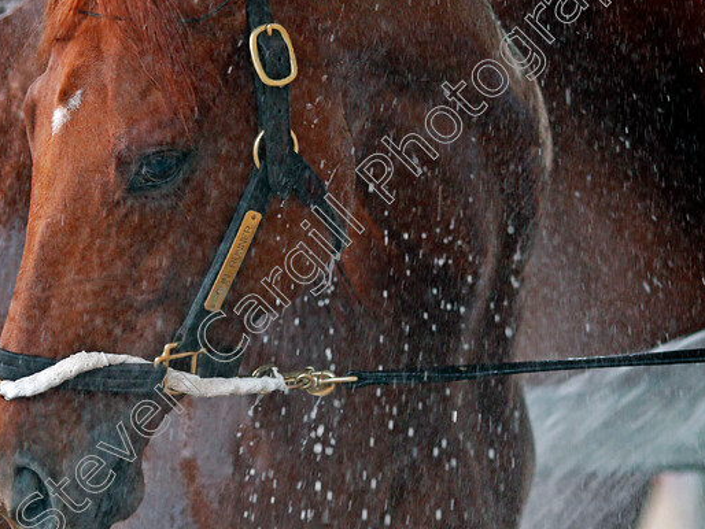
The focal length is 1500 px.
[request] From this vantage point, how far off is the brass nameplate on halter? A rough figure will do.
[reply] 1.4m
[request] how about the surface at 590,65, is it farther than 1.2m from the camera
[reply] yes
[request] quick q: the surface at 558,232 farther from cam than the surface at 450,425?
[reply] yes
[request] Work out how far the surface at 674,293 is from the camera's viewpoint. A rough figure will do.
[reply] 2.1m
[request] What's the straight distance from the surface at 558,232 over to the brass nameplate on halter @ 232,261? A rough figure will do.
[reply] 0.8m
